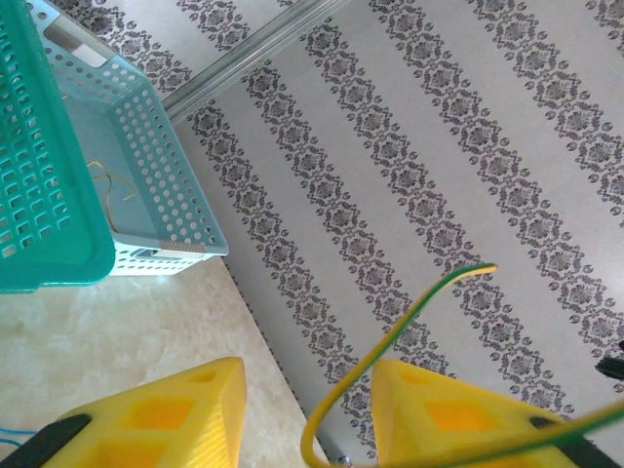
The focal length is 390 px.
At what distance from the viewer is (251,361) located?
55.8 centimetres

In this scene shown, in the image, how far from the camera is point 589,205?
0.60 meters

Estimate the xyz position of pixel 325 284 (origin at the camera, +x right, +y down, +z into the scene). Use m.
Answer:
(0.036, 0.085, 0.696)

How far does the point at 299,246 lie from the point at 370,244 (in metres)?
0.13

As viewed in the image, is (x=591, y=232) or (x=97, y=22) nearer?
(x=97, y=22)

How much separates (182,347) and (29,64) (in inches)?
11.97

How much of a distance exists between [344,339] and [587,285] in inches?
15.70

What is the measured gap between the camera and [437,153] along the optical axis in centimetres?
65.3

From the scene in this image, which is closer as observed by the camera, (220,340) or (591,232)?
(220,340)

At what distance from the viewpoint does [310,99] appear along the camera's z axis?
0.71m

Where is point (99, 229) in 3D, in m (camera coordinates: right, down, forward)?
(-0.135, -0.005, 0.250)

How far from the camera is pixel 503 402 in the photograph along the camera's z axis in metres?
0.07

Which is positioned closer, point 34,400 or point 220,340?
point 34,400

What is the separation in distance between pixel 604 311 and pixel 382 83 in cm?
51.6

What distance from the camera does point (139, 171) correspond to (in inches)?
20.57

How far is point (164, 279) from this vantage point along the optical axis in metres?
0.47

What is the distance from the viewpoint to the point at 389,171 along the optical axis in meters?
0.67

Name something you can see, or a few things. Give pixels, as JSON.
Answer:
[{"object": "yellow-green cable", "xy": [409, 312]}, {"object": "thin yellowish wire", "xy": [109, 179]}]
